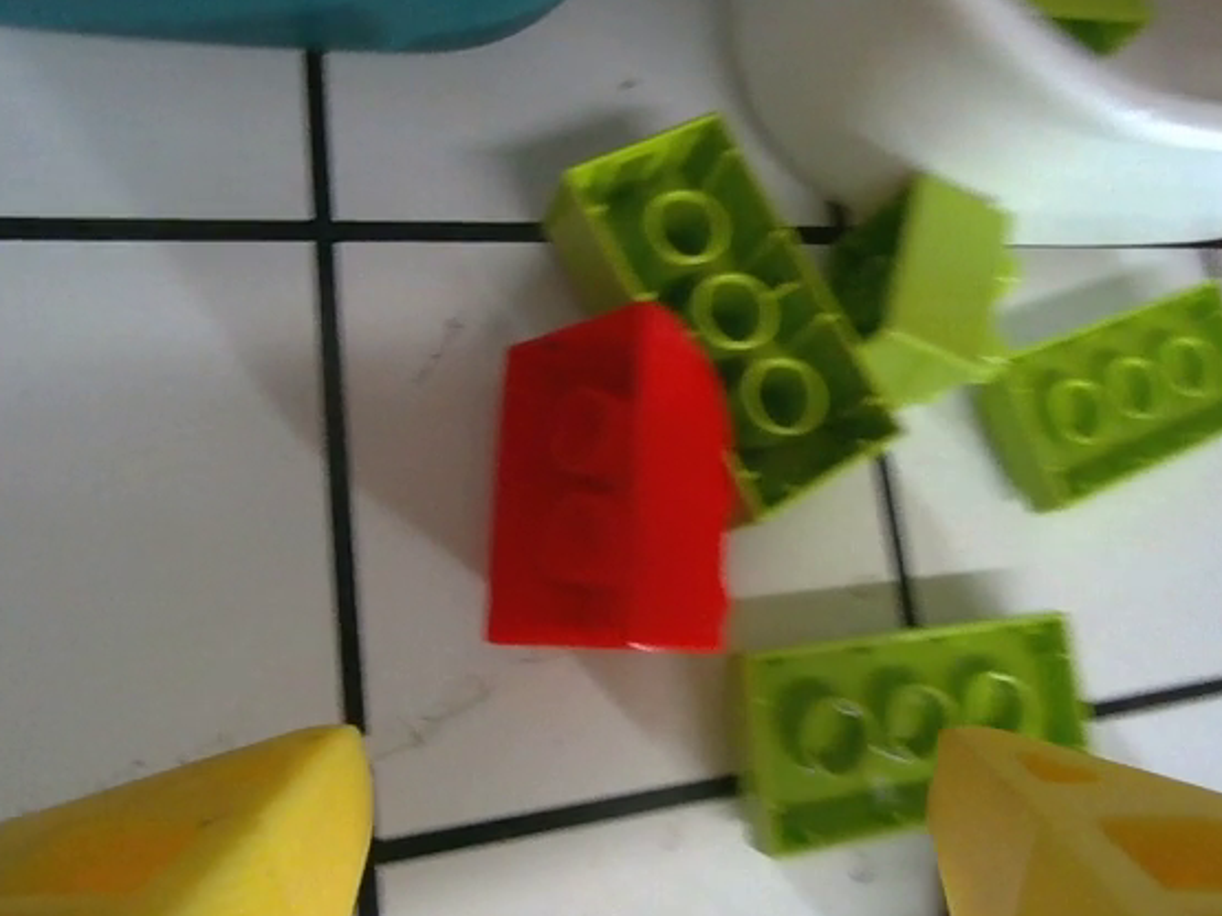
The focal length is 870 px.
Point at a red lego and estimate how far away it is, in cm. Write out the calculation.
Location: (617, 496)
Endpoints: (607, 645), (620, 309)
Size in pixels = √((620 − 607)² + (645 − 309)²) = 336 px
True size ≈ 4.7 cm
Distance from the camera = focal length × true size / size in pixels = 870 × 4.7 / 336 = 12.2 cm
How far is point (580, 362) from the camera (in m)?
0.13
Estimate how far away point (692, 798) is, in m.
0.14
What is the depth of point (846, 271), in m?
0.16
